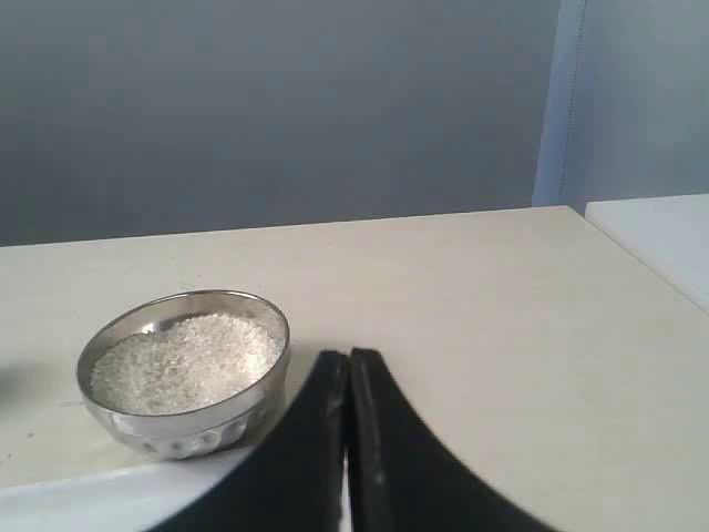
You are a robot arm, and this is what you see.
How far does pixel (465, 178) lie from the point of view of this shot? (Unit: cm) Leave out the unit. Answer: 94.8
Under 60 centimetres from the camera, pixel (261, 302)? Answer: yep
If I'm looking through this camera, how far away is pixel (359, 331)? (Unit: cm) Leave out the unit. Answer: 47.8
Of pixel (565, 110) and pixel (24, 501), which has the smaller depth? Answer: pixel (24, 501)
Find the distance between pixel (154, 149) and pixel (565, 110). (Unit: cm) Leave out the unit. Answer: 66.4
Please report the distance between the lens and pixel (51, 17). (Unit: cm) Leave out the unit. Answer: 76.1
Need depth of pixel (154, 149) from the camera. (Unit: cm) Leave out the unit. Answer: 86.0
